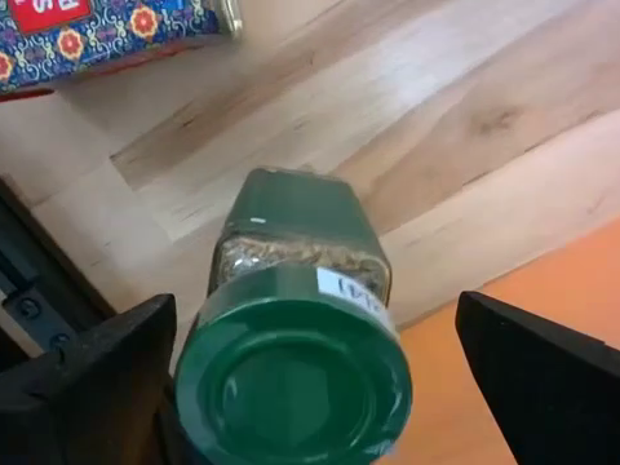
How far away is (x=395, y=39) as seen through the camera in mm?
152

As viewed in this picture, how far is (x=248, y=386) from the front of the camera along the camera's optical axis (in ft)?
0.236

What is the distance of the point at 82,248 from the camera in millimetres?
176

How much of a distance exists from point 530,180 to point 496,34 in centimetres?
5.8

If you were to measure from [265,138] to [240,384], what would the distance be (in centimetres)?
11.1

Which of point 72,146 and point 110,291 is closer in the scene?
point 72,146

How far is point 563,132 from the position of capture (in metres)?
0.166

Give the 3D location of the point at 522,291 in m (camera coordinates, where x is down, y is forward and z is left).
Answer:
(0.026, 0.191, -0.094)

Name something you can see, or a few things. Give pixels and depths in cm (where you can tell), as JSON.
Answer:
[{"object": "tabletop", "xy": [483, 116], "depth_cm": 16.3}, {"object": "green-lidded glass spice jar", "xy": [296, 322]}]

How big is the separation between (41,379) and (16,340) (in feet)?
0.546

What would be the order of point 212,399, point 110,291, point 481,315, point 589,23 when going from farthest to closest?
point 110,291, point 589,23, point 481,315, point 212,399

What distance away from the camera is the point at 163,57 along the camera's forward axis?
150mm

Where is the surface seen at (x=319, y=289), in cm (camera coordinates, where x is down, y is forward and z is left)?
(1.0, 7.1, -0.1)

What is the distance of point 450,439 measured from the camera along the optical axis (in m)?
0.223

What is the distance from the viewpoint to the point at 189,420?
7.2 centimetres

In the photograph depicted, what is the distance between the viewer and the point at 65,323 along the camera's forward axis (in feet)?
0.514

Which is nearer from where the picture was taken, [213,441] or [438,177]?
[213,441]

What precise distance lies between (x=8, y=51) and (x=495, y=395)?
0.492 feet
